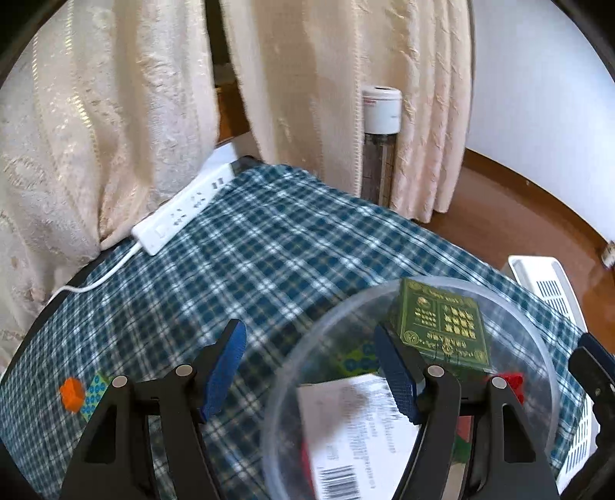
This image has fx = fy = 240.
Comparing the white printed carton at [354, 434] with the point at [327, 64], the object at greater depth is the point at [327, 64].
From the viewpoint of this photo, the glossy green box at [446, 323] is 124 millimeters away.
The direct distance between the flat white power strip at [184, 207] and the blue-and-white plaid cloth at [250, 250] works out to 138 millimeters.
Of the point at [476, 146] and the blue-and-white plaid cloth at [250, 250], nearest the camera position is the blue-and-white plaid cloth at [250, 250].
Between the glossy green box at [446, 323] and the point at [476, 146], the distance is 2506 millimeters.
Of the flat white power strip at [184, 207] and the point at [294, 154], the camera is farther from the point at [294, 154].
